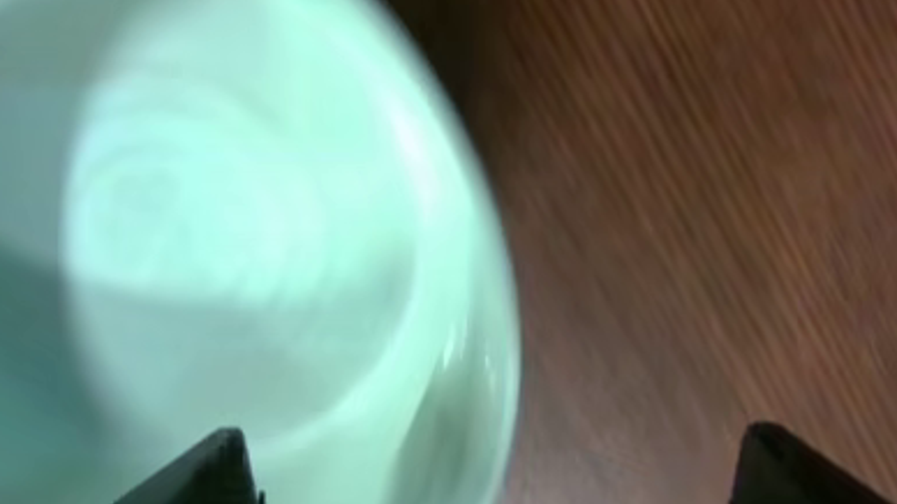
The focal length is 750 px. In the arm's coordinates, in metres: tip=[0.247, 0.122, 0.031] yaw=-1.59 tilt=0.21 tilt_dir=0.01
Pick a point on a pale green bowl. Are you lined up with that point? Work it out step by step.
Pale green bowl: pixel (112, 199)
Going straight down, the gripper lands at: (499, 332)
Gap right in the picture ≈ -0.066 m
Gap up in the picture ≈ 0.025 m
Picture right, in the arm's axes = (cos(yaw), sin(yaw)) = (cos(-1.59), sin(-1.59)) = (-0.019, -1.000)
Picture up, in the arm's axes = (-sin(yaw), cos(yaw)) = (1.000, -0.019)
Move = gap right × picture right + gap up × picture up = -0.066 × (-0.019, -1.000) + 0.025 × (1.000, -0.019) = (0.026, 0.066) m
New position = tip + move = (0.247, 0.122) + (0.026, 0.066) = (0.273, 0.188) m
Length of the move = √(0.026² + 0.066²) = 0.071 m
Lined up (within 0.02 m)? 0.071 ≥ 0.02, so no
